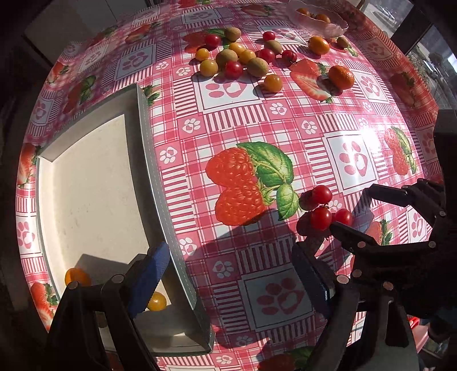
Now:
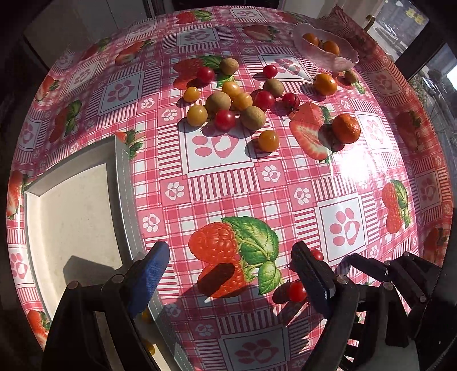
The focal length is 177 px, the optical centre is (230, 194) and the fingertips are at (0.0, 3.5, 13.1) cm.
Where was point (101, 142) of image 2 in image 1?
[122, 91]
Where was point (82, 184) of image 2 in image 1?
[98, 137]
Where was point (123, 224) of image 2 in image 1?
[145, 156]
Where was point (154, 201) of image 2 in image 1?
[171, 136]
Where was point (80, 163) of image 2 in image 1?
[97, 118]
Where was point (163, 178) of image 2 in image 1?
[180, 117]
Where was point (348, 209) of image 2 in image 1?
[354, 143]
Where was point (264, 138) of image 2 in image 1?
[269, 79]
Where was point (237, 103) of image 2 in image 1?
[243, 58]
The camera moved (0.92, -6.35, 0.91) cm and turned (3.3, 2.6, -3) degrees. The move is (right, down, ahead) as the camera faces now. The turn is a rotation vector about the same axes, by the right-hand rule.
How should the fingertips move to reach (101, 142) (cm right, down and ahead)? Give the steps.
Same point in image 1: (122, 91)
Lens distortion: too large to triangulate
Estimated depth ≈ 14.4 cm
Right of the camera ≈ -13.5 cm
Down from the camera ≈ -5.5 cm
From the fingertips = (right, down, depth) - fingertips = (-13.5, -5.5, 14.4) - (0.0, 3.5, 13.1) = (-13.5, -9.0, 1.3) cm
Between the fingers? no
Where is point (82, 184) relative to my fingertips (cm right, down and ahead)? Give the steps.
Same point in image 1: (98, 137)
Lens distortion: too large to triangulate
Estimated depth ≈ 16.6 cm
Right of the camera ≈ -18.8 cm
Down from the camera ≈ -1.3 cm
From the fingertips = (right, down, depth) - fingertips = (-18.8, -1.3, 16.6) - (0.0, 3.5, 13.1) = (-18.8, -4.8, 3.5) cm
Between the fingers? no
